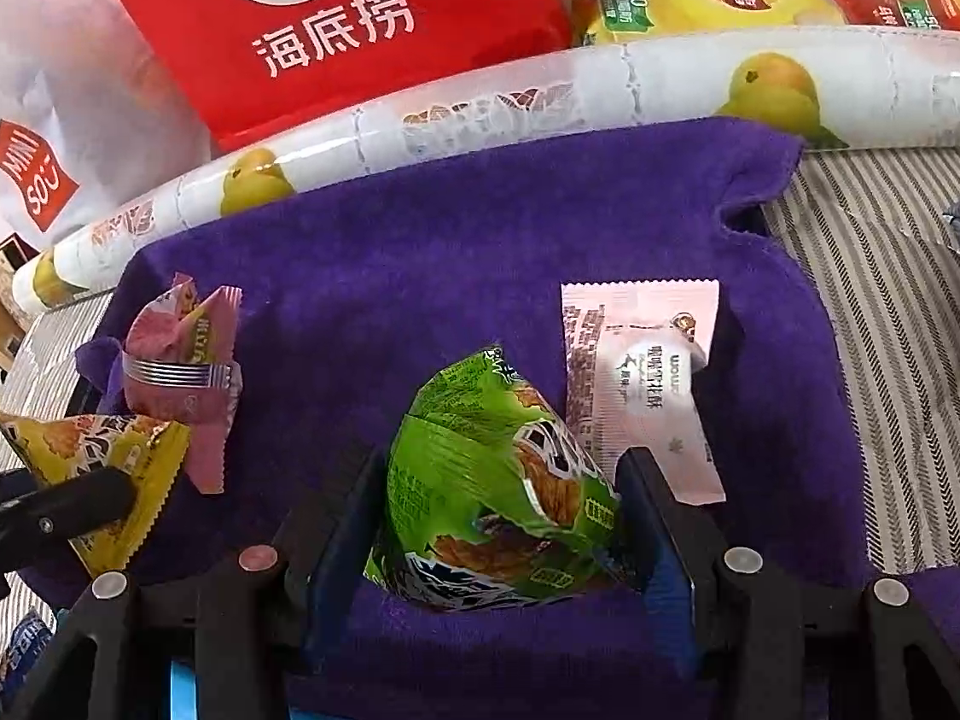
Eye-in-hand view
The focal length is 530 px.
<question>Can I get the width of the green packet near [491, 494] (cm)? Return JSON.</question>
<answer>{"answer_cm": 4.3}</answer>
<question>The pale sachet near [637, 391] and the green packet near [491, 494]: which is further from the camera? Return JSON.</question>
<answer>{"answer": "pale sachet"}</answer>
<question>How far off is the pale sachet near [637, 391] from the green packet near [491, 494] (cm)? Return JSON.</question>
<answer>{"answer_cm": 7.3}</answer>
